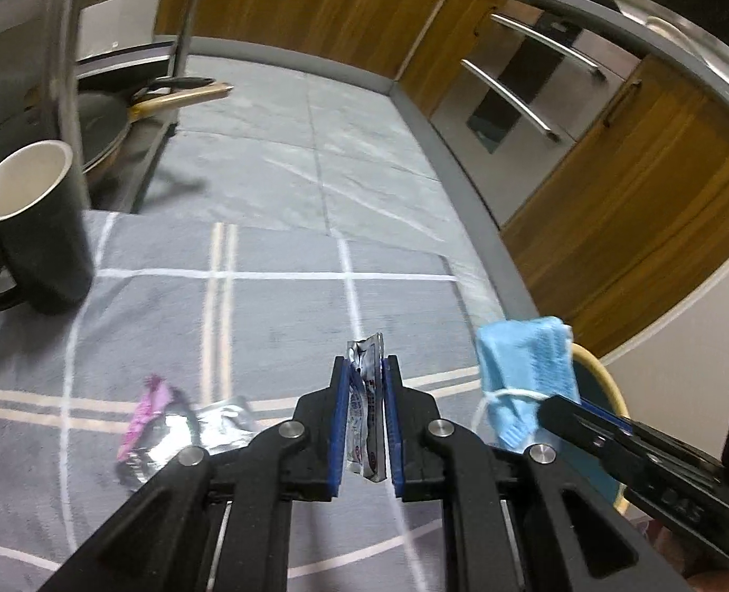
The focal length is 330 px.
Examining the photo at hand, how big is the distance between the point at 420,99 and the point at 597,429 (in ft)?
4.46

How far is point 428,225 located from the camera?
0.85m

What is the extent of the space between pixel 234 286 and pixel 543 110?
2.664ft

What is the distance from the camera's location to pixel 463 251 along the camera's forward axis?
848 millimetres

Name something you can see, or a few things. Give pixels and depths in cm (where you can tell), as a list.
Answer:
- small silver sachet (367, 409): 11.3 cm
- black mug (38, 230)
- grey checked cloth (265, 325): 25.4 cm

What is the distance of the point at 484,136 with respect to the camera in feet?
2.74

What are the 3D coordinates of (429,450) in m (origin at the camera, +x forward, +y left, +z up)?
(0.073, -0.016, -0.038)

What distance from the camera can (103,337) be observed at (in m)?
0.18

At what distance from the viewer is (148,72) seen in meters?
0.42

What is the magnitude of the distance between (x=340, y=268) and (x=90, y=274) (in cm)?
23.5

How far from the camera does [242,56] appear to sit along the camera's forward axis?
1.08 m

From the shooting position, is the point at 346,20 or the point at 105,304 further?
the point at 346,20

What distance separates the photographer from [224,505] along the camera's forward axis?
61 millimetres

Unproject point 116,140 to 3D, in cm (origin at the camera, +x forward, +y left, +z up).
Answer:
(30.0, 33.2, 20.6)

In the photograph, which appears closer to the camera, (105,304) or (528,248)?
(105,304)

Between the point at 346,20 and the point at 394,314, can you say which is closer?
the point at 394,314

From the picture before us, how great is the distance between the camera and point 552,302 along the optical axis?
0.63 meters

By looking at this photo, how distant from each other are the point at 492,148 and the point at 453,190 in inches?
8.09
